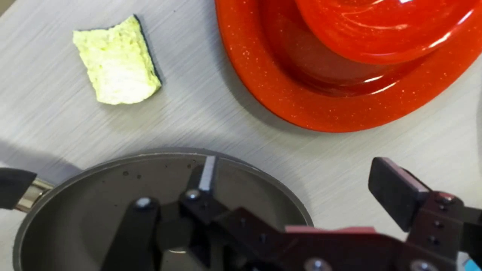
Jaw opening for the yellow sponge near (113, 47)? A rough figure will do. 5 centimeters
